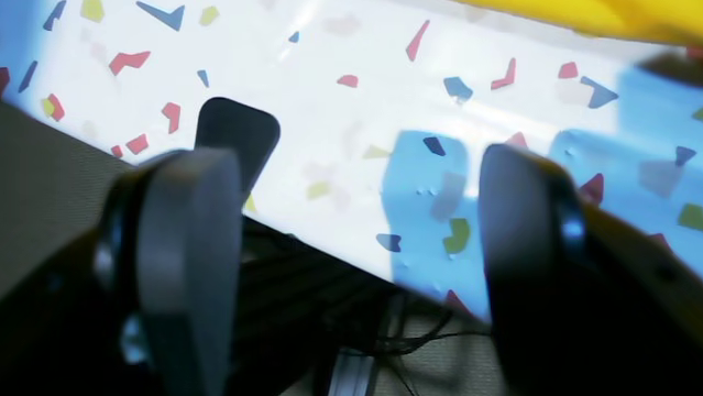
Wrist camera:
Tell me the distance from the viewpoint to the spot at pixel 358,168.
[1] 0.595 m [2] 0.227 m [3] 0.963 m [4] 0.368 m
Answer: [2] 0.227 m
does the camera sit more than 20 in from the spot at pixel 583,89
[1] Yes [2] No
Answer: [2] No
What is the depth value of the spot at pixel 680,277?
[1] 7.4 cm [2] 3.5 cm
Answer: [1] 7.4 cm
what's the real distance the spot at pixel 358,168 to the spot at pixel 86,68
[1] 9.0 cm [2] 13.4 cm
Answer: [2] 13.4 cm
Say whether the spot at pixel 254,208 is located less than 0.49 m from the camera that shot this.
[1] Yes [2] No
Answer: [1] Yes
